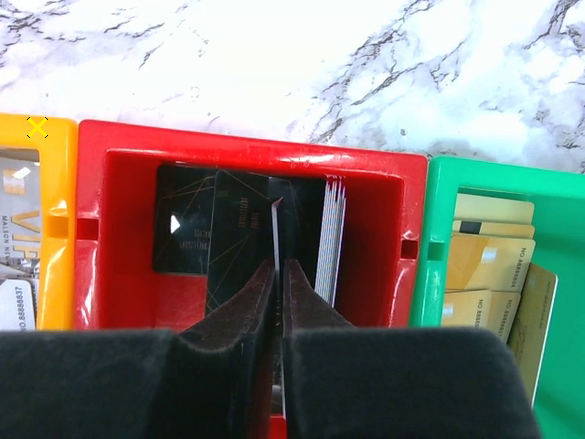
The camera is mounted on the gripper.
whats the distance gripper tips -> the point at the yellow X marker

roughly 97 millimeters

